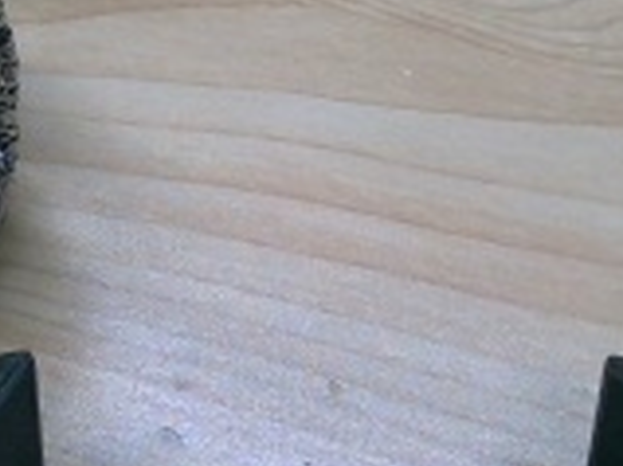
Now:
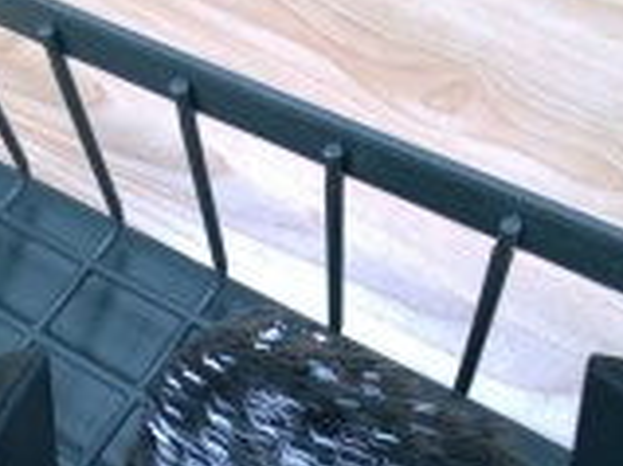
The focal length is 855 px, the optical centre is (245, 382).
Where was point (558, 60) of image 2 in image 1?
out of view
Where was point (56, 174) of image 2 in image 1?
out of view
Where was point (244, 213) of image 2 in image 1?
out of view
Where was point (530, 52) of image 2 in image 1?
out of view
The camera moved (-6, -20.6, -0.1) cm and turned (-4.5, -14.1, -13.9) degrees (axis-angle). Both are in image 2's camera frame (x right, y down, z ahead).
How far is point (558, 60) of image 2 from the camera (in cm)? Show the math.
In image 1: out of view, so can't triangulate
Depth ~ 25.1 cm
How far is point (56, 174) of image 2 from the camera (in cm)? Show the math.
In image 1: out of view, so can't triangulate
Depth ~ 25.4 cm
